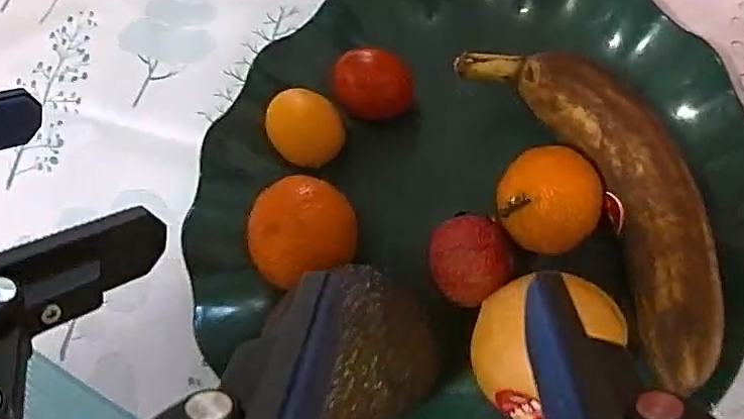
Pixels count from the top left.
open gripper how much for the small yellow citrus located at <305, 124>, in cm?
approx. 3.9 cm
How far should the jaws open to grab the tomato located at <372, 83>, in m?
approx. 0.036 m
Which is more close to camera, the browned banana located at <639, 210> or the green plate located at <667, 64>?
the browned banana
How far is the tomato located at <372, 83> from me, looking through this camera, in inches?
approx. 10.3 in
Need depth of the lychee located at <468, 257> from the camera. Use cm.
approx. 21.5 cm
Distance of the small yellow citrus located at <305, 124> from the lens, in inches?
approx. 10.2 in
